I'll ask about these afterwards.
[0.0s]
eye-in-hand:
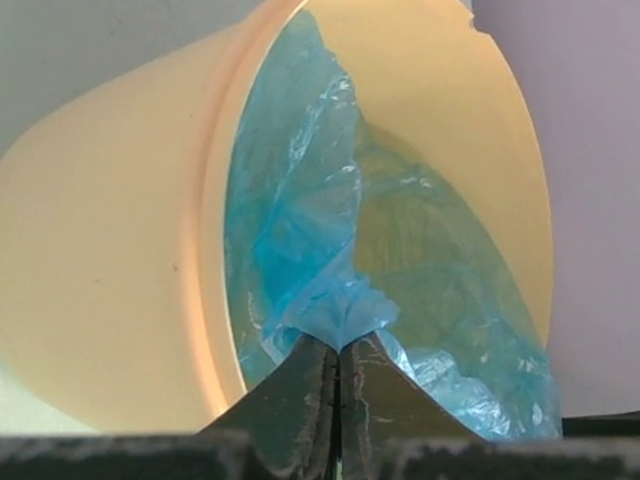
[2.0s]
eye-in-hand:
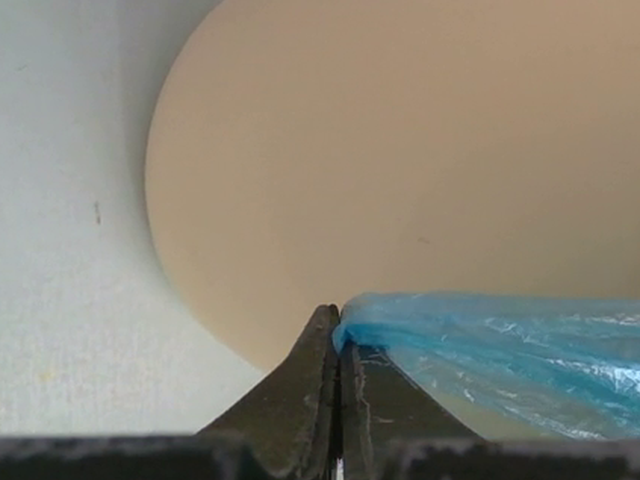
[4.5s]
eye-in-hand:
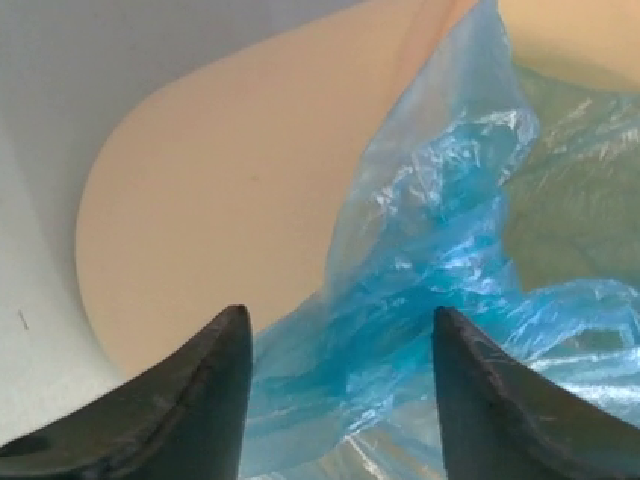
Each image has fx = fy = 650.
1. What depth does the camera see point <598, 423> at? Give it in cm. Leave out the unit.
8.0
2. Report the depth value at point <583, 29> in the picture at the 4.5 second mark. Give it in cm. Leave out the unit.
27.3
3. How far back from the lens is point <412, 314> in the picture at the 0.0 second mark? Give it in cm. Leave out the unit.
34.2
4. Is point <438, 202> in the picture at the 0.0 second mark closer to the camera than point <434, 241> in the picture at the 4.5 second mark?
Nope.
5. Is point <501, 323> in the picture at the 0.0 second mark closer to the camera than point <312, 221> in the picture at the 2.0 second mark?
Nope.
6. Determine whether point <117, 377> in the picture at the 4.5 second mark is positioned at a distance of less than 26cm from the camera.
Nope.
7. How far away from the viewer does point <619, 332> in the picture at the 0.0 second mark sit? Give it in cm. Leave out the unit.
80.2
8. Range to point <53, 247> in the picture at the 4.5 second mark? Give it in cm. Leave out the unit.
33.9
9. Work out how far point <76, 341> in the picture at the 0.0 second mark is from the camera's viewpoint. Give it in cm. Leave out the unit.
26.8
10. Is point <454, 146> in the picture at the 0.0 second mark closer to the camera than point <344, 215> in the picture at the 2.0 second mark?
Nope.
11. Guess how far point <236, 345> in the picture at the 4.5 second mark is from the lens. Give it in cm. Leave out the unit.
12.6
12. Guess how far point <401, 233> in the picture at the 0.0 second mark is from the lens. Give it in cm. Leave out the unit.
35.7
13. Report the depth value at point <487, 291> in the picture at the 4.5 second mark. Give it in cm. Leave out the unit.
15.7
